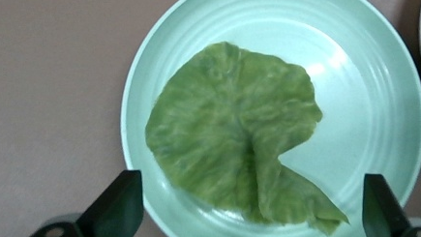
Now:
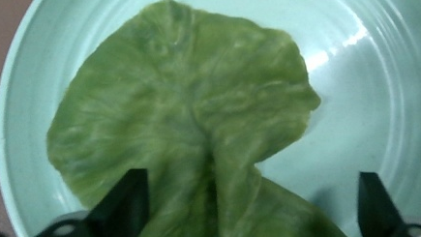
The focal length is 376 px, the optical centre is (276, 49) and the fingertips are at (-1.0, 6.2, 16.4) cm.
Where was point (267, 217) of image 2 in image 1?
[285, 189]
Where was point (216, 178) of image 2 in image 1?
[256, 163]
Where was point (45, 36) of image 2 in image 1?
[145, 64]
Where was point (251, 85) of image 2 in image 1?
[277, 102]
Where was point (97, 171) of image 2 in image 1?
[175, 154]
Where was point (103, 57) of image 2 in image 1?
[180, 79]
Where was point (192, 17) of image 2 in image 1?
[239, 54]
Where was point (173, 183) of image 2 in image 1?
[225, 165]
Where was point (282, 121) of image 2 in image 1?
[298, 128]
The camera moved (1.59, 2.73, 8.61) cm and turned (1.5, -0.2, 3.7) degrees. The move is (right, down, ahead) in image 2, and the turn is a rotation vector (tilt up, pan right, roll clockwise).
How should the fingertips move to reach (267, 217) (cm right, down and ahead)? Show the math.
Same point in image 1: (285, 189)
Lens distortion: small
With the camera's turn undone = (285, 189) rotated by (-1.5, 0.2, -3.7) degrees = (296, 199)
Disparity in x = 296 - 267 = 29 px
Pixels from centre = 296 - 276 = 20 px
Depth = (focal length * move right - pixels from centre * move ahead) / disparity = (376 * 1.59 - 20 * 8.61) / 29 = (597.84 - 172.2) / 29 = 425.64 / 29 = 14.7 cm
Right of the camera = (x - centre x) * depth / focal length = (267 - 276) * 14.7 / 376 = -0.4 cm
Down from the camera = (y - centre y) * depth / focal length = (217 - 49) * 14.7 / 376 = 6.6 cm
From the fingertips = (right, down, depth) - fingertips = (-0.4, 6.6, 14.7) - (-1.0, 6.2, 16.4) = (0.6, 0.4, -1.7) cm
Between the fingers? yes
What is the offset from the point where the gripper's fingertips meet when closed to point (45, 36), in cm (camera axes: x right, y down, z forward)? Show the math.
Same point in image 1: (145, 64)
Lens distortion: small
With the camera's turn undone = (145, 64) rotated by (-1.5, 0.2, -3.7) degrees = (148, 82)
Disparity in x = 148 - 45 = 103 px
Pixels from centre = 148 - 276 = -128 px
Depth = (focal length * move right - pixels from centre * move ahead) / disparity = (376 * 1.59 - (-128) * 8.61) / 103 = (597.84 - (-1102.08)) / 103 = 1699.92 / 103 = 16.5 cm
Right of the camera: about -10.3 cm
Down from the camera: about -0.6 cm
From the fingertips = (right, down, depth) - fingertips = (-10.3, -0.6, 16.5) - (-1.0, 6.2, 16.4) = (-9.3, -6.8, 0.1) cm
Between the fingers? no
